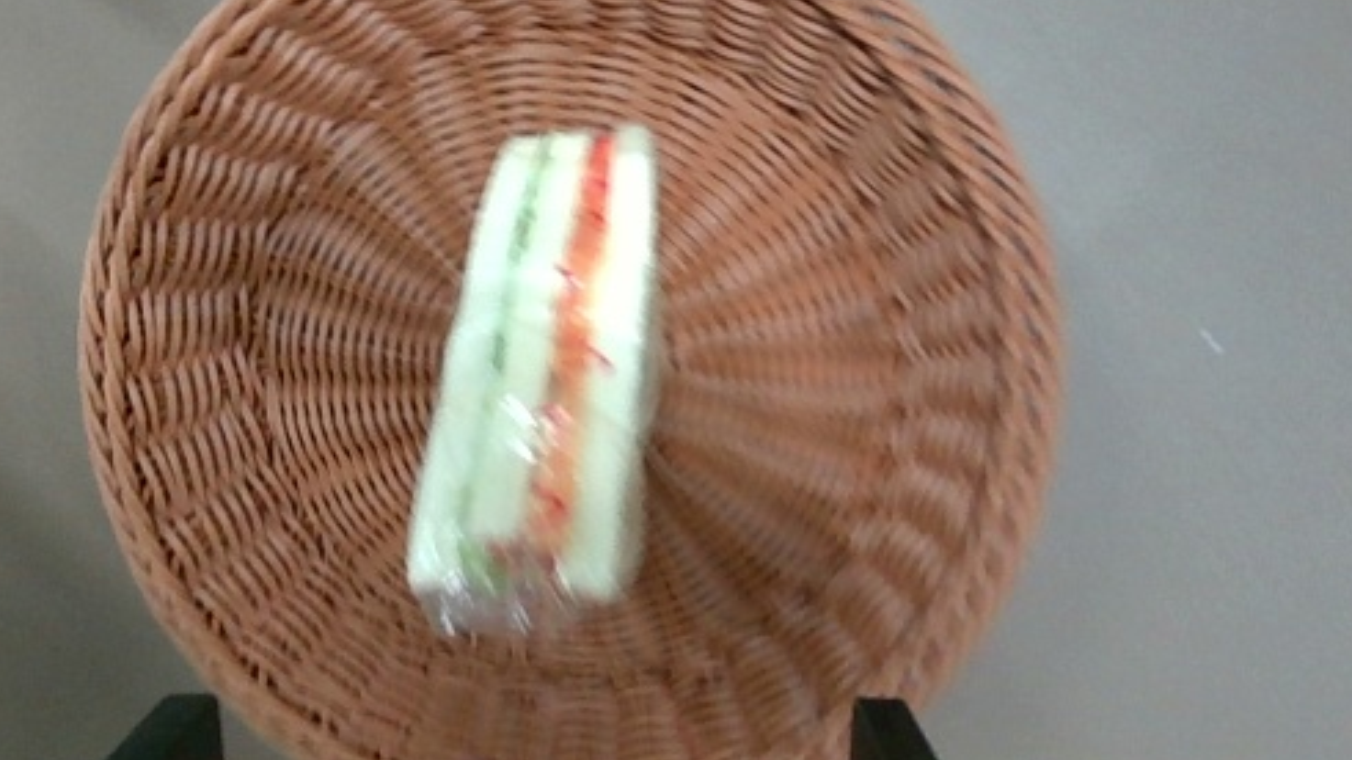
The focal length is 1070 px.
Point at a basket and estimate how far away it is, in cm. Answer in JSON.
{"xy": [838, 194], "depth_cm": 33.9}
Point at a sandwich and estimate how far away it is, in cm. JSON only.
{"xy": [538, 378], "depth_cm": 27.4}
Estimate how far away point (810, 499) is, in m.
0.35
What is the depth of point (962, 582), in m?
0.31
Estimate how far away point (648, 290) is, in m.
0.29
